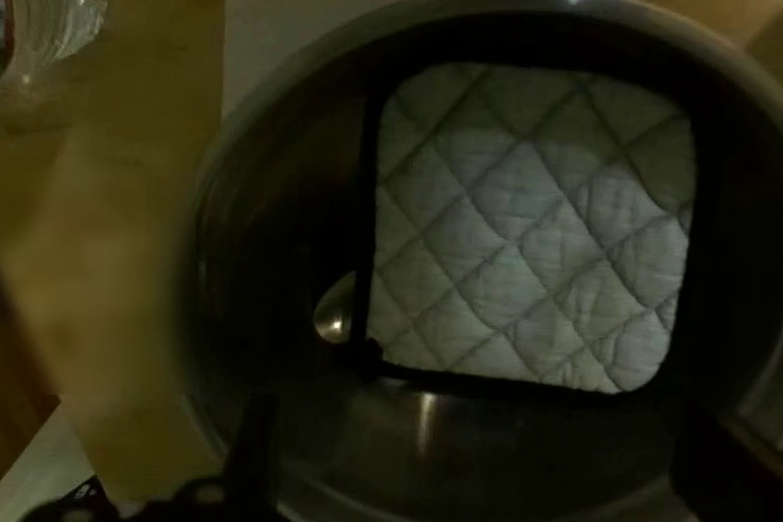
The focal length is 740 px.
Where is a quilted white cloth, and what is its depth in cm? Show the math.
Pixel: (537, 178)
Opposite edges: (377, 206), (688, 244)
Apparent span = sqrt((688 - 377)^2 + (244 - 206)^2) = 313 px
True span: about 13.7 cm
Depth = focal length * true span / apparent span = 740 * 13.7 / 313 = 32.4 cm
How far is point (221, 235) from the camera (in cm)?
29.4
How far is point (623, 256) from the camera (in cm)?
32.3
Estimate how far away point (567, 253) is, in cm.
33.1
